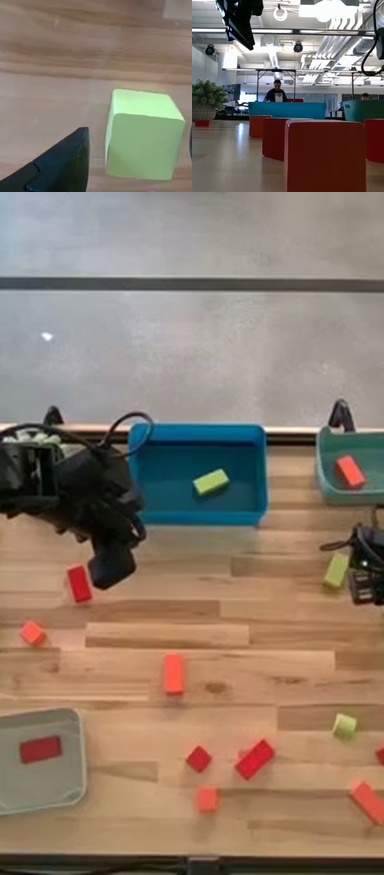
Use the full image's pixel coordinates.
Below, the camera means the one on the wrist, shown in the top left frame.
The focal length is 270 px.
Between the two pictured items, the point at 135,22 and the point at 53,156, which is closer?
the point at 53,156

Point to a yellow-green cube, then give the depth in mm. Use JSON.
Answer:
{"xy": [144, 134], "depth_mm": 109}

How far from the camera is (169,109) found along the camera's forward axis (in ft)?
0.39

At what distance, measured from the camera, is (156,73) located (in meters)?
0.14

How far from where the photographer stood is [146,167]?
0.11 metres

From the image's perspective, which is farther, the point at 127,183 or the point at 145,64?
the point at 127,183

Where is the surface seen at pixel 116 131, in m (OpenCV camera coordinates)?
(0.009, 0.014, 0.109)

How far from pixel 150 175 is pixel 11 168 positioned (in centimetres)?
8.3

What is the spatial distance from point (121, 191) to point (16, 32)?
108mm

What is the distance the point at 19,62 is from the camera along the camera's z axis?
0.14m

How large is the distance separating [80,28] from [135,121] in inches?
2.15

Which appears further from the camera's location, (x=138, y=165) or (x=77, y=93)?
(x=77, y=93)

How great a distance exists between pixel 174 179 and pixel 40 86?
0.315ft

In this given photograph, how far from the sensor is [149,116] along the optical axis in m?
0.11

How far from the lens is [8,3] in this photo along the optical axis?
0.421 feet

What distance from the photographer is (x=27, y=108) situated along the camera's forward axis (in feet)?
0.48

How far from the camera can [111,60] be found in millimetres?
137

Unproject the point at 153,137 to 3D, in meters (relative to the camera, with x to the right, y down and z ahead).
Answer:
(0.024, 0.017, 0.109)
